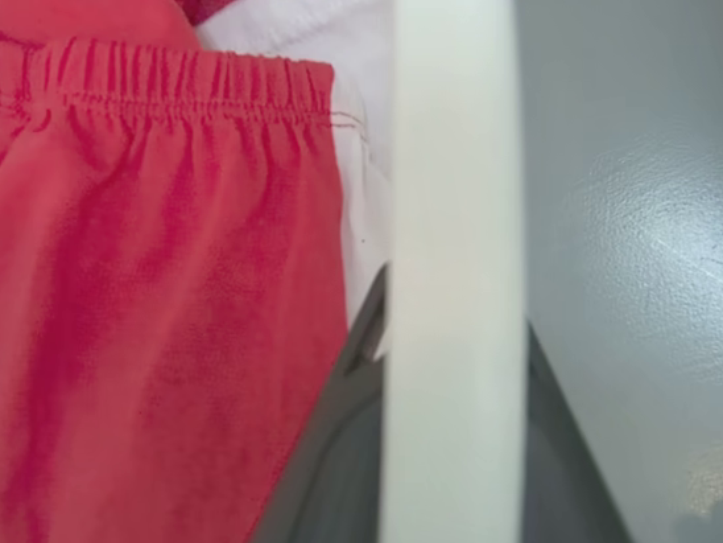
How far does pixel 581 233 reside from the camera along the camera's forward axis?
0.336 meters

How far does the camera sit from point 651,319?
326 millimetres

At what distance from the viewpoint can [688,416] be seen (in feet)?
1.058

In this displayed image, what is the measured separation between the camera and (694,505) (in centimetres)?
32.4

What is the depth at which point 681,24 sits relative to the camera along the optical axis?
0.314 m

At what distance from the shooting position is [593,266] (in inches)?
13.14

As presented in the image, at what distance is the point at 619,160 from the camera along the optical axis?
12.94 inches

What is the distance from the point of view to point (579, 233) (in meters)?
0.336

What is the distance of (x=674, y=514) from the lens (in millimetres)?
328

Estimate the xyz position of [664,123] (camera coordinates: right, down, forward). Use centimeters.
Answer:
(15.8, -7.7, 32.0)
